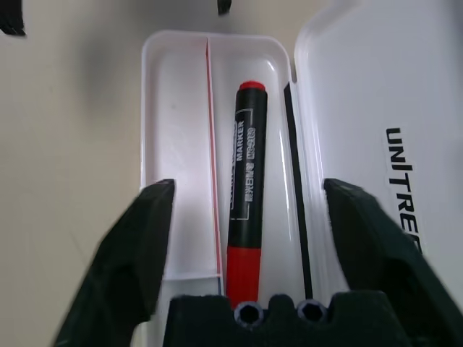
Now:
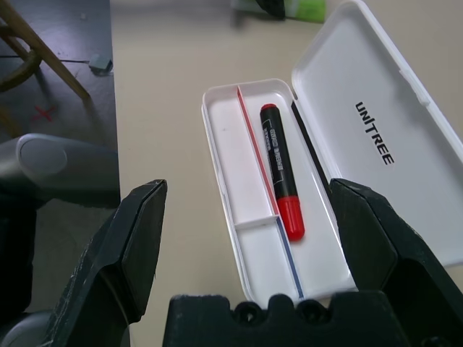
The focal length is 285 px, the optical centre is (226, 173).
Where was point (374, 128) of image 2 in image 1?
[406, 182]
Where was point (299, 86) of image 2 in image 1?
[305, 61]
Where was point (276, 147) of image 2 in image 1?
[251, 162]
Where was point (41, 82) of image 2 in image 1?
out of view
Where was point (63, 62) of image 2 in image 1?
out of view
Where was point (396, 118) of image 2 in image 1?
[454, 187]
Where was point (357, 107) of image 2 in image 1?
[389, 134]
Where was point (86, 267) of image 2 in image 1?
on the gripper
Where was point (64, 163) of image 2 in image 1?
out of view
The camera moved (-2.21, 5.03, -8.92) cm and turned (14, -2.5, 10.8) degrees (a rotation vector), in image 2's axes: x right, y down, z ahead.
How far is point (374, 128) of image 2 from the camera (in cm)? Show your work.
Match in image 1: (406, 182)
Lens distortion: small
Without the rotation = (406, 182) rotated by (-14, 2.5, -10.8) degrees = (434, 217)
Shift in y = 217 - 128 = 89 px
Pixels from centre = 217 - 173 = 44 px
Depth = (focal length * move down - pixels from centre * move ahead) / shift = (285 * 5.03 - 44 * (-8.92)) / 89 = (1433.55 - (-392.48)) / 89 = 1826.03 / 89 = 20.5 cm
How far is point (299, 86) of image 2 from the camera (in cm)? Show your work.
Match in image 1: (305, 61)
Lens distortion: small
Without the rotation = (305, 61) rotated by (-14, 2.5, -10.8) degrees = (298, 122)
Shift in y = 122 - 86 = 36 px
Pixels from centre = 122 - 173 = -51 px
Depth = (focal length * move down - pixels from centre * move ahead) / shift = (285 * 5.03 - (-51) * (-8.92)) / 36 = (1433.55 - 454.92) / 36 = 978.63 / 36 = 27.2 cm
